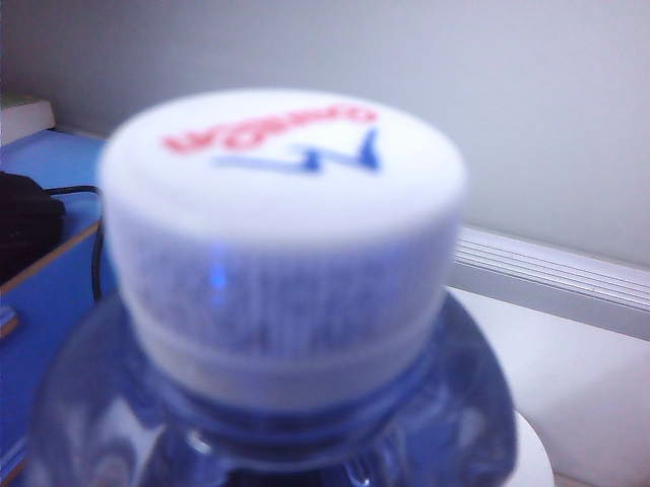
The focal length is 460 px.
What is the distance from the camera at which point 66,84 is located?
0.989 feet

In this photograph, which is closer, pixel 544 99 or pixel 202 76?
pixel 544 99

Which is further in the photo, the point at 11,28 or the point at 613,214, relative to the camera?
the point at 11,28

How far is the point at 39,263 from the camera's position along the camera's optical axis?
0.177 meters

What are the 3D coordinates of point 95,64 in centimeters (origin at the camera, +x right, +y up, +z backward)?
(-14.6, 11.0, -28.8)

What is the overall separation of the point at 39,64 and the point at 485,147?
0.284m

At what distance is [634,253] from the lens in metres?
0.248

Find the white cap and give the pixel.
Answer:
[285, 218]

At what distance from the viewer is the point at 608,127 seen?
0.220m

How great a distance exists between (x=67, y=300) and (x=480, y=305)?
212mm

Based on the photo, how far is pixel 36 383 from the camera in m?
0.182

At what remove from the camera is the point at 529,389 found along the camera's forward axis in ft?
0.937

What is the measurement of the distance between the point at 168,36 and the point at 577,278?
264 millimetres

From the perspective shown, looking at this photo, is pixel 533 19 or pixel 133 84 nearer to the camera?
pixel 533 19

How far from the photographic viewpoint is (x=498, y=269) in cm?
25.9

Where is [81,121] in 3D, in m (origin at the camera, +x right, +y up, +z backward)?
(-0.167, 0.081, -0.312)

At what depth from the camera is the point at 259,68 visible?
259 mm

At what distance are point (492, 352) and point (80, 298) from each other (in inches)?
8.60
